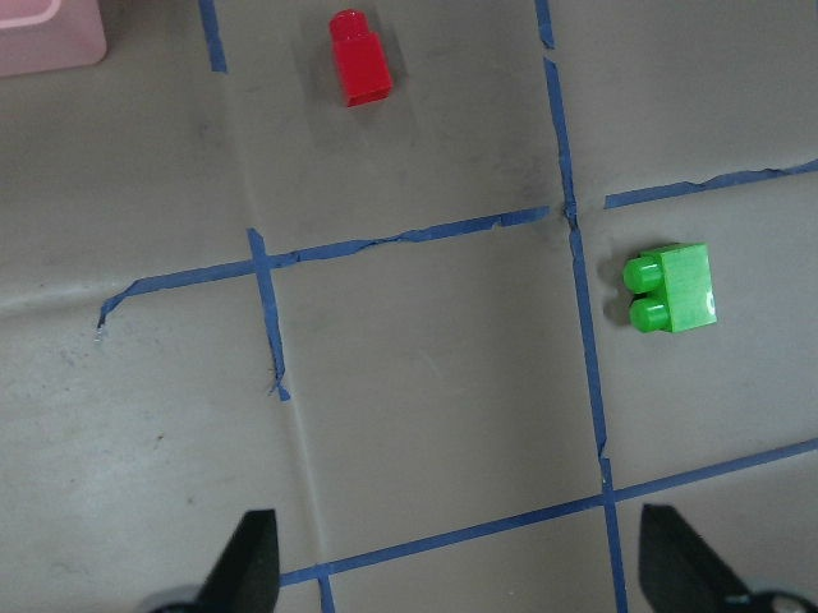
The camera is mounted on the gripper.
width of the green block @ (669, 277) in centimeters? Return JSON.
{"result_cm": 5.7}
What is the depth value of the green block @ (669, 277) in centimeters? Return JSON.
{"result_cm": 44.4}
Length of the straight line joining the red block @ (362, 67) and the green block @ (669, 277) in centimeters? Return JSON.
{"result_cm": 26.8}
